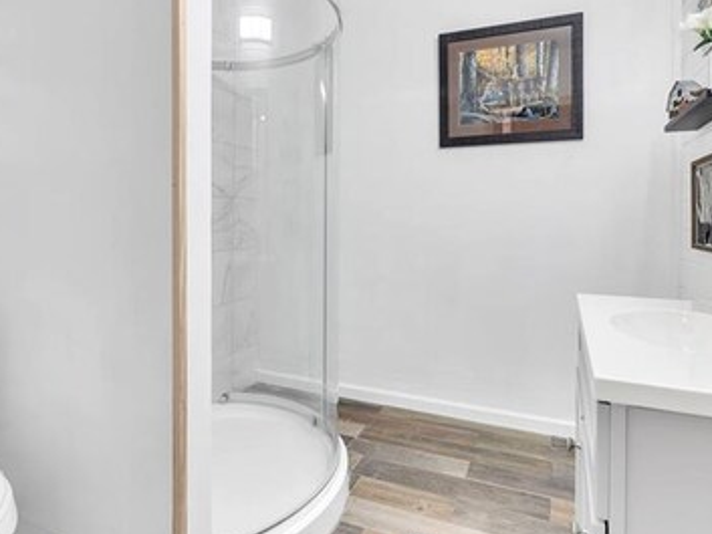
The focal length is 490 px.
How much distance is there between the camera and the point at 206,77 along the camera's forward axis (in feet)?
4.04

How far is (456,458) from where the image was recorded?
224cm

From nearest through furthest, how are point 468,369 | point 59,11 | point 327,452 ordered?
1. point 59,11
2. point 327,452
3. point 468,369

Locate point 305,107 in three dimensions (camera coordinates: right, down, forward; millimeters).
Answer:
(-233, -762, 2260)

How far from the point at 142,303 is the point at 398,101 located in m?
1.82

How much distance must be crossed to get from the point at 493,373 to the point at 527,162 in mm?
1065

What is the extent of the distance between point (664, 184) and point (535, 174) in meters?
0.55

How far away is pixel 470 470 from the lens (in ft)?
7.00

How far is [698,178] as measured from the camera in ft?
5.89

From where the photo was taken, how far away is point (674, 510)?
29.9 inches

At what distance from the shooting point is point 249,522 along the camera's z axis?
5.44 feet

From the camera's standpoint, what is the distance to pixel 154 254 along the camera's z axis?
1.22 m

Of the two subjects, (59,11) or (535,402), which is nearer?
(59,11)

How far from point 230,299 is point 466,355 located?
4.00 ft

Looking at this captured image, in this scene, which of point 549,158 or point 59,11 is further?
point 549,158

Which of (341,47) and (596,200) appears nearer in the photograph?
(596,200)

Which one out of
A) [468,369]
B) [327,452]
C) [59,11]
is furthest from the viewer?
[468,369]

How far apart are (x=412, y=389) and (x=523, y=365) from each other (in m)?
0.61

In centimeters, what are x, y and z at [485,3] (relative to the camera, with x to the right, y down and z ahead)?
(66, -134, 233)

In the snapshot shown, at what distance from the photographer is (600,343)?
3.16 ft

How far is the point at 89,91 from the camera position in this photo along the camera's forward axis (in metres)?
1.27

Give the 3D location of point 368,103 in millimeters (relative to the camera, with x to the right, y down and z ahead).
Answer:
(72, -922, 2656)

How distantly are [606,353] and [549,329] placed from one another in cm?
156
